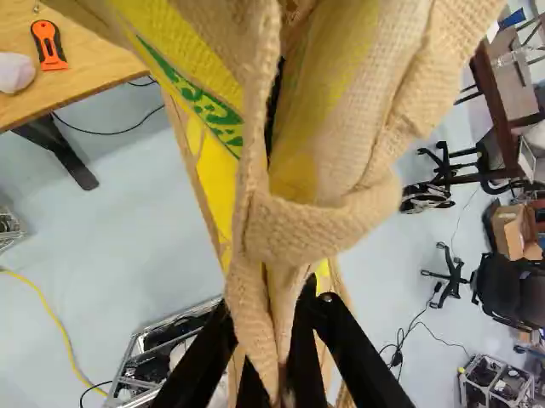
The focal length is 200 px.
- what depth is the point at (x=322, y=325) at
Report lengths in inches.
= 4.7
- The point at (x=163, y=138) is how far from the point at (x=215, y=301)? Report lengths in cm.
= 94.1
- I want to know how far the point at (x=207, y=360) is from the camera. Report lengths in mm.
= 92
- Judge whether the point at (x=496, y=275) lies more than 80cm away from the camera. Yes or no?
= Yes
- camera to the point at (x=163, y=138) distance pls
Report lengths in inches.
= 43.4
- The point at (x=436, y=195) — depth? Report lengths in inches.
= 70.4
